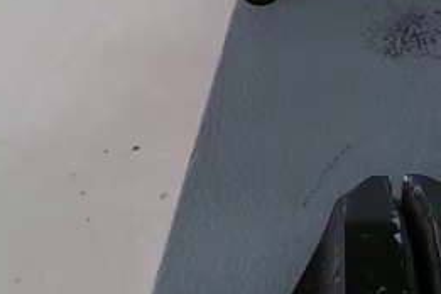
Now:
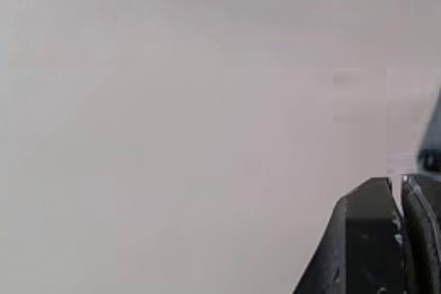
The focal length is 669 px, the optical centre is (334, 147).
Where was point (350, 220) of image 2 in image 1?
on the gripper
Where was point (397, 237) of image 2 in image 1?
on the gripper
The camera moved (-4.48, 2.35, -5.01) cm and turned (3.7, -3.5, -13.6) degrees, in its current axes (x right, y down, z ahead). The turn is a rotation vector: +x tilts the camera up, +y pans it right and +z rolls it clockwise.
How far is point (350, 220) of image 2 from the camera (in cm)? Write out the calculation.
Same point in image 1: it moves with the camera, so can't triangulate
Estimated depth ≈ 7.6 cm
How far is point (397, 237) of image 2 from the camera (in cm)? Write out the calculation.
Same point in image 1: it moves with the camera, so can't triangulate
Estimated depth ≈ 7.4 cm
